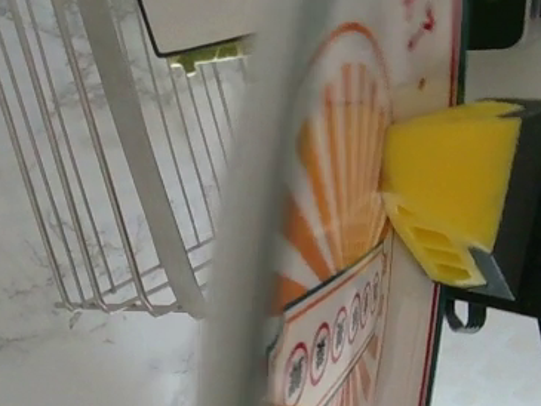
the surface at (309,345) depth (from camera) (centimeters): 10.2
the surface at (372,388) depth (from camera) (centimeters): 15.5
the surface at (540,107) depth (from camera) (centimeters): 17.0
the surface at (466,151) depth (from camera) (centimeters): 14.8
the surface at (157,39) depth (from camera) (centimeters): 42.8
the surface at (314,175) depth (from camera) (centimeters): 9.7
